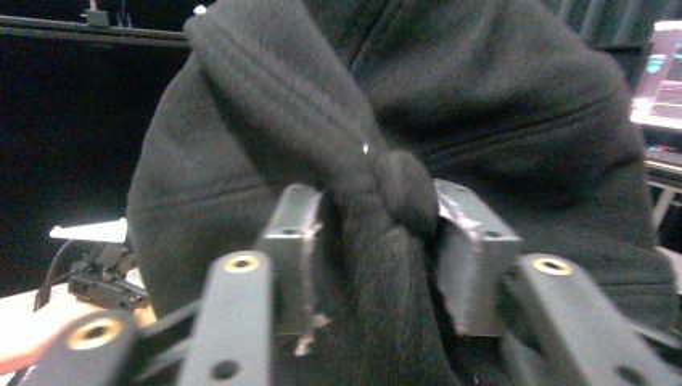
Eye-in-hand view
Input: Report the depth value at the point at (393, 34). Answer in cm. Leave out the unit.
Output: 11.7
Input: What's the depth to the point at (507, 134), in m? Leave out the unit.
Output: 0.117
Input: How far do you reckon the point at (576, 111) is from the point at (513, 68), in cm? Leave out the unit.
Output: 2.5
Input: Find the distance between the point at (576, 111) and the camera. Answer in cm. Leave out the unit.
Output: 11.2
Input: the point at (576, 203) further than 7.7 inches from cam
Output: no
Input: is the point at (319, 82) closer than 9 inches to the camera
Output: yes
